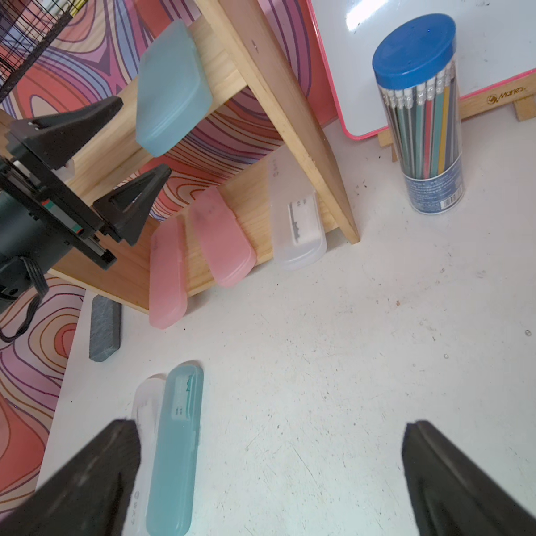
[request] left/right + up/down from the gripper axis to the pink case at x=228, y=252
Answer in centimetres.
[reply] 7.8cm left / 10.5cm down
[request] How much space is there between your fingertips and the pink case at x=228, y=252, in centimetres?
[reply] 39.7cm
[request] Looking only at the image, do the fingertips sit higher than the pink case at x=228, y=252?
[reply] no
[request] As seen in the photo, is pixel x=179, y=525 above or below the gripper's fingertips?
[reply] below
